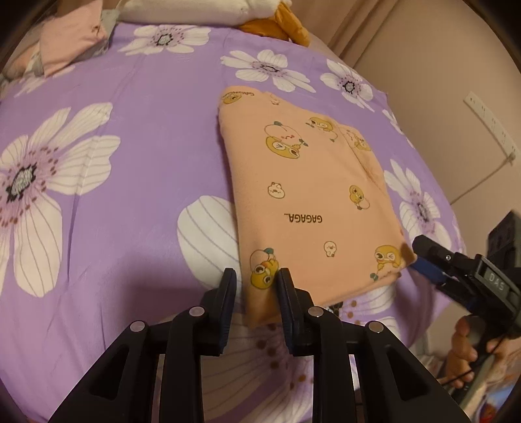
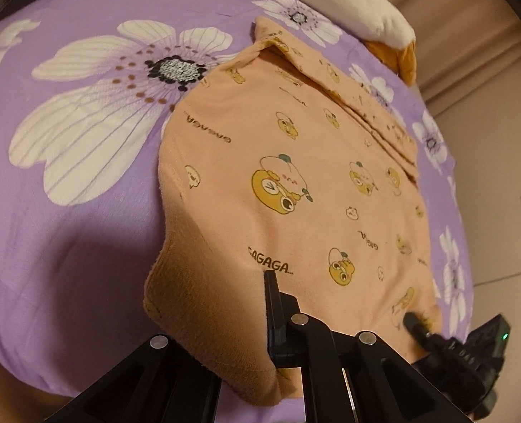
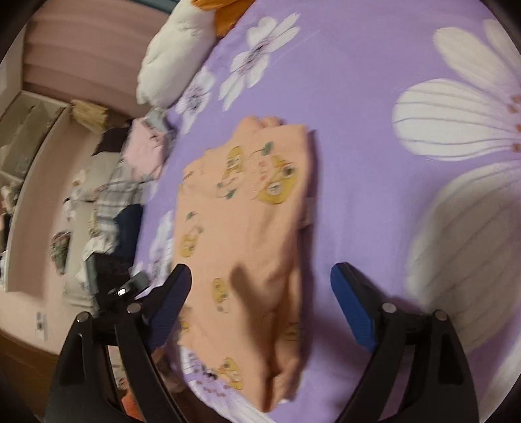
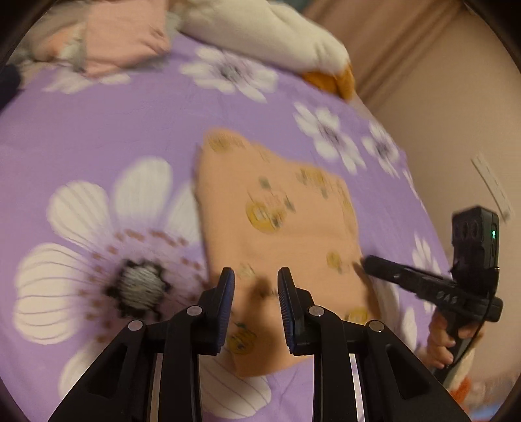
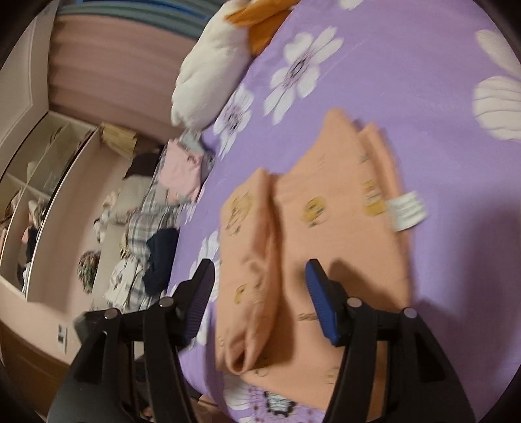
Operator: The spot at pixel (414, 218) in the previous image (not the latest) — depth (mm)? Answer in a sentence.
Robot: The distance from the camera to the spot at pixel (414, 218) in the previous image (not the latest) is 423 mm.
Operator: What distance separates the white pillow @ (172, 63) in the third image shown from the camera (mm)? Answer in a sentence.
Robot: The white pillow @ (172, 63) in the third image shown sits 437 mm from the camera.
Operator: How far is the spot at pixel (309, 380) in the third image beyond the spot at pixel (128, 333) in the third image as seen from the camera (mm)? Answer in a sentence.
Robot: The camera's distance to the spot at pixel (309, 380) in the third image is greater than its distance to the spot at pixel (128, 333) in the third image by 39 mm.
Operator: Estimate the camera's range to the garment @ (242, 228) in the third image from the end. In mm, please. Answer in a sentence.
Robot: Looking through the camera, the garment @ (242, 228) in the third image from the end is about 147 mm away.
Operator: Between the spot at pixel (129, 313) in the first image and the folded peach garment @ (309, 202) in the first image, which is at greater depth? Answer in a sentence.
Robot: Between the spot at pixel (129, 313) in the first image and the folded peach garment @ (309, 202) in the first image, the object deeper in the scene is the folded peach garment @ (309, 202) in the first image.
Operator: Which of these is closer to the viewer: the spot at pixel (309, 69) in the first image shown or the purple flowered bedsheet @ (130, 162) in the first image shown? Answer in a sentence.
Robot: Depth-wise, of the spot at pixel (309, 69) in the first image shown and the purple flowered bedsheet @ (130, 162) in the first image shown, the nearer is the purple flowered bedsheet @ (130, 162) in the first image shown.
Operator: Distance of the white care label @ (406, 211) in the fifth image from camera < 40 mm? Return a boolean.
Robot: false
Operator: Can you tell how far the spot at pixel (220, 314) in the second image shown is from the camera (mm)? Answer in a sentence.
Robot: Looking through the camera, the spot at pixel (220, 314) in the second image shown is about 65 mm away.
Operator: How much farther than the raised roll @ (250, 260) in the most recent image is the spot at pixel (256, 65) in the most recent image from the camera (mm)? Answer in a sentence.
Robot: How much farther the spot at pixel (256, 65) in the most recent image is than the raised roll @ (250, 260) in the most recent image from the camera: 247 mm.
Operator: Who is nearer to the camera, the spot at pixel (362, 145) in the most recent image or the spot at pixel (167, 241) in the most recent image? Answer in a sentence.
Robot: Between the spot at pixel (362, 145) in the most recent image and the spot at pixel (167, 241) in the most recent image, the one that comes first in depth is the spot at pixel (362, 145) in the most recent image.
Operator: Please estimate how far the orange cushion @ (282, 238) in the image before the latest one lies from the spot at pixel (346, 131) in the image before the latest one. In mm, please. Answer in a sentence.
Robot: The distance from the orange cushion @ (282, 238) in the image before the latest one to the spot at pixel (346, 131) in the image before the latest one is 535 mm.
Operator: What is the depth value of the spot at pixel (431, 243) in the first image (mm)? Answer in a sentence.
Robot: The spot at pixel (431, 243) in the first image is at a depth of 133 mm.
